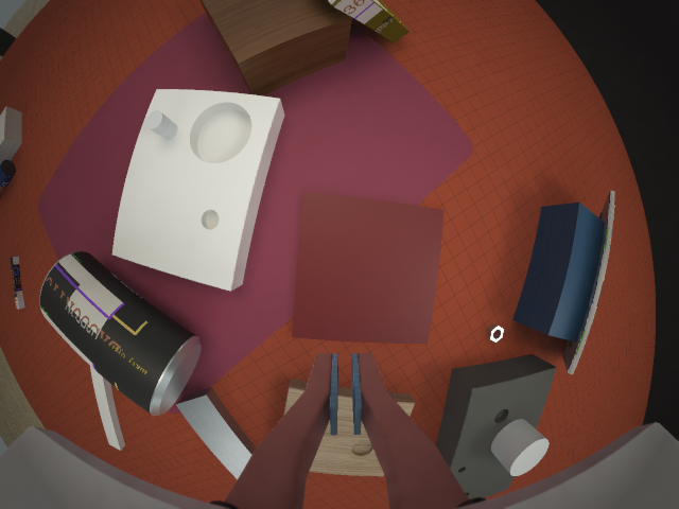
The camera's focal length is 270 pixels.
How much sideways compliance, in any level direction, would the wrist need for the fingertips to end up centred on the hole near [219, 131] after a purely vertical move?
13.6 cm
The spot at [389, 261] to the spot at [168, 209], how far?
15.1 cm
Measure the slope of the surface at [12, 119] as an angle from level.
90°
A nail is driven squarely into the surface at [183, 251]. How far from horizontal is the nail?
90°
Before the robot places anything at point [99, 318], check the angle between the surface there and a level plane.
38°
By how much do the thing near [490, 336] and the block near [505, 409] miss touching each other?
2.2 cm
